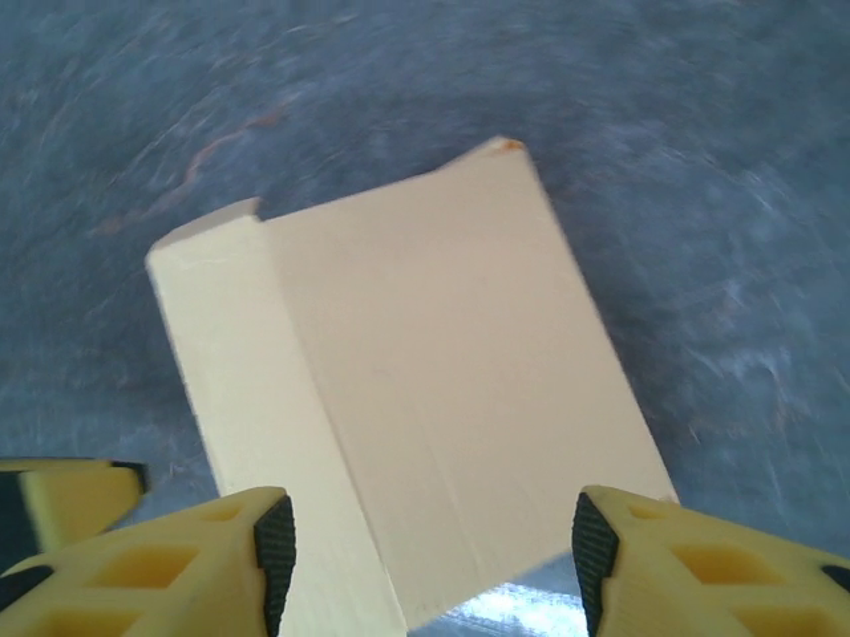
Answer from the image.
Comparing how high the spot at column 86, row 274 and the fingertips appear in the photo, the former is higher.
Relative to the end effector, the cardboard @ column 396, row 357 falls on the left.
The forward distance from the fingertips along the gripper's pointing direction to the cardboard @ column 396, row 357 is 3.2 inches.
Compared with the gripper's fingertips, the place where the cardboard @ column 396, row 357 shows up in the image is higher.
